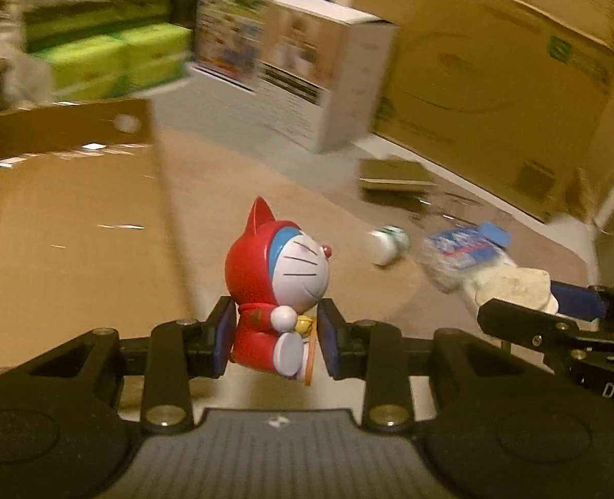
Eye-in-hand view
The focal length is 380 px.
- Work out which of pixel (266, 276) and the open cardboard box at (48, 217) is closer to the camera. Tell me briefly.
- Looks like pixel (266, 276).
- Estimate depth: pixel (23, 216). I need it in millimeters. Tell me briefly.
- I'd say 307 mm.
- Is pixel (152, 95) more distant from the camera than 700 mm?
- no
